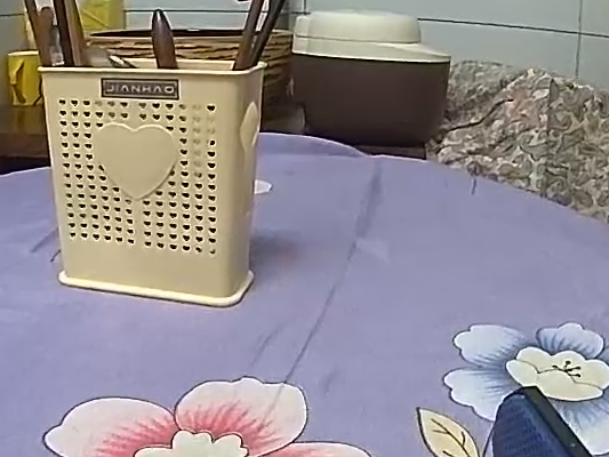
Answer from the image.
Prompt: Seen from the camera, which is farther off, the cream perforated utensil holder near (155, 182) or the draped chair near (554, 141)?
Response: The draped chair.

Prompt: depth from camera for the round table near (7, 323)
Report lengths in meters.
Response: The round table near (7, 323) sits about 0.428 meters away.

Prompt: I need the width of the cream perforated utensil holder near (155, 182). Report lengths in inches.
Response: 5.4 inches, roughly.

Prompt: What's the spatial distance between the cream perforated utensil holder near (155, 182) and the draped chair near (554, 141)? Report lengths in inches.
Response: roughly 28.4 inches

